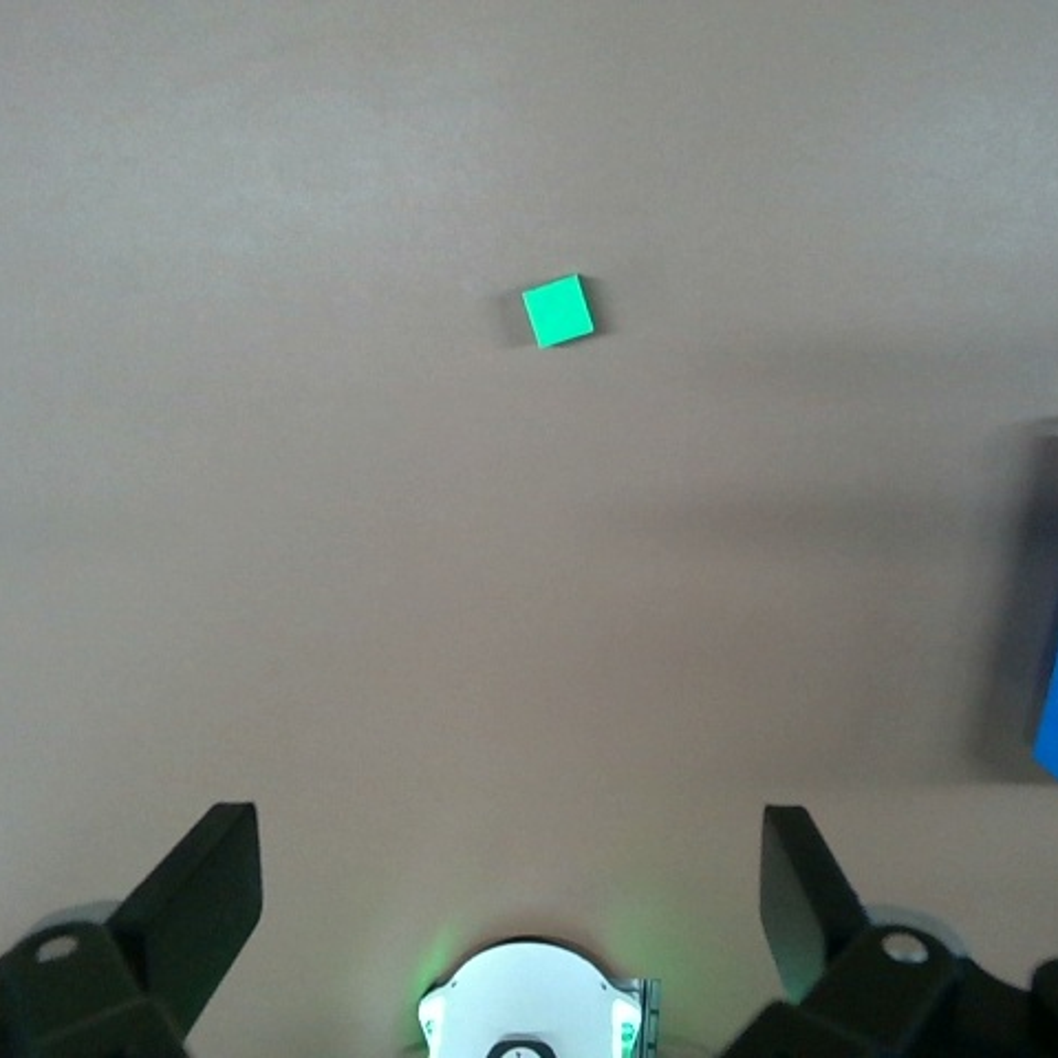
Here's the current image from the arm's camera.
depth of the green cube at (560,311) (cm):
51.2
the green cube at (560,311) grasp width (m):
0.038
